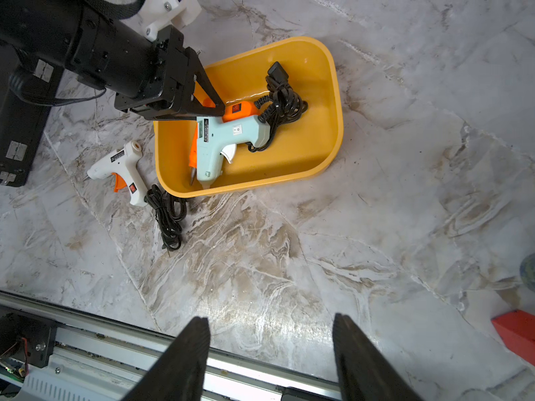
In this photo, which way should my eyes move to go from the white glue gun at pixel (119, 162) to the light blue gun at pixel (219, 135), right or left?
right
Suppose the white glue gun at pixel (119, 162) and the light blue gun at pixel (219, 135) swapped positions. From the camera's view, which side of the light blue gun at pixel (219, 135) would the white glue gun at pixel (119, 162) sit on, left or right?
right
